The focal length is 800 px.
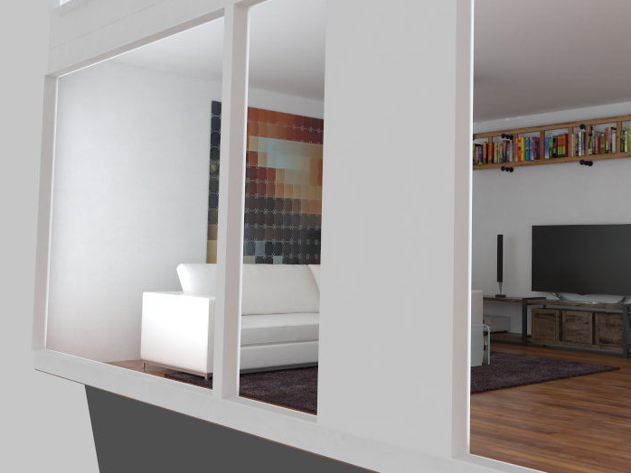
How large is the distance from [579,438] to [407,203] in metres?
1.76

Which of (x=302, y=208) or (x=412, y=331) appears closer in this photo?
(x=412, y=331)

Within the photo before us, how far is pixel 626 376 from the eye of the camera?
6.23 meters

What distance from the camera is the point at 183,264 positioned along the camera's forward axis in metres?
6.51

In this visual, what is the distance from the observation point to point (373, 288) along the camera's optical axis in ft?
11.1

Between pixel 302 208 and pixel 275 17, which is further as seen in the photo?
pixel 302 208

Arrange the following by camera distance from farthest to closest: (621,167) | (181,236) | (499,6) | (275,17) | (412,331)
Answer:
(621,167), (181,236), (275,17), (499,6), (412,331)

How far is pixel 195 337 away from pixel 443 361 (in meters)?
3.10

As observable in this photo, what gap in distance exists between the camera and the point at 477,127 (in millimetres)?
9275

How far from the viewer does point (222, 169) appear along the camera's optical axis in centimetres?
430

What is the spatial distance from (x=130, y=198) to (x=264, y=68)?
1.59 m

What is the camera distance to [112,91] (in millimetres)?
6834

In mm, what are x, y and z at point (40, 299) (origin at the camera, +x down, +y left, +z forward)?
(470, 2073, 6258)

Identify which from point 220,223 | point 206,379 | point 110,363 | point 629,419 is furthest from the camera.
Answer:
point 110,363

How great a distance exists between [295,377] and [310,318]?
0.70 metres

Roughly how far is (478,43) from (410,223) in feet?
10.0

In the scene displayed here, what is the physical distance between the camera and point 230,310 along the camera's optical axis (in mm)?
4268

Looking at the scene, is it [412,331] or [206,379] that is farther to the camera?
[206,379]

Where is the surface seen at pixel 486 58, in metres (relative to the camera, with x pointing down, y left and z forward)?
(-1.42, -1.36, 6.24)

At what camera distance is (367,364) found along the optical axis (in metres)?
3.40

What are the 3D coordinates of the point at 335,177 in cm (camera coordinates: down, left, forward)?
(-27, -9, 359)

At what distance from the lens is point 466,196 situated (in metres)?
3.10

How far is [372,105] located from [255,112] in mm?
4448
